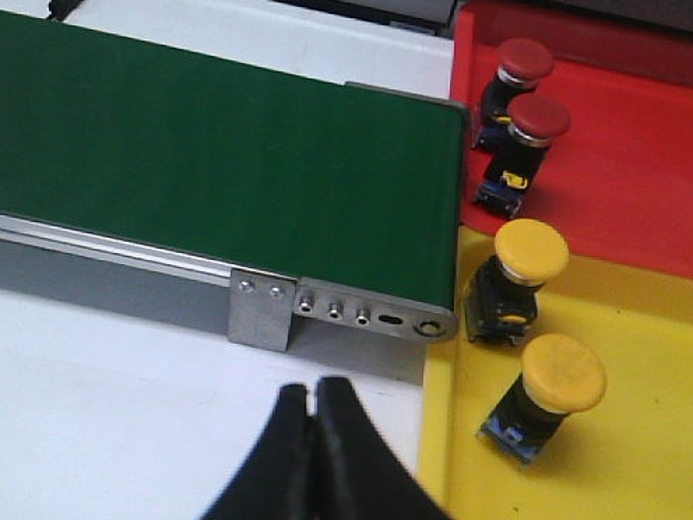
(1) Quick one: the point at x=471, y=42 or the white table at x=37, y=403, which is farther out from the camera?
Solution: That's the point at x=471, y=42.
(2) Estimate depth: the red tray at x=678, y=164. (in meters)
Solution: 0.52 meters, roughly.
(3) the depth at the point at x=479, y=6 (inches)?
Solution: Maybe 22 inches.
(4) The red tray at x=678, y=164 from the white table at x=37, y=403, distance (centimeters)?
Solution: 46 centimeters or so.
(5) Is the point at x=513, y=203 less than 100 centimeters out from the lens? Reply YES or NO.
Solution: YES.
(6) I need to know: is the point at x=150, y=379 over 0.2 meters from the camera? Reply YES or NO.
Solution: YES.
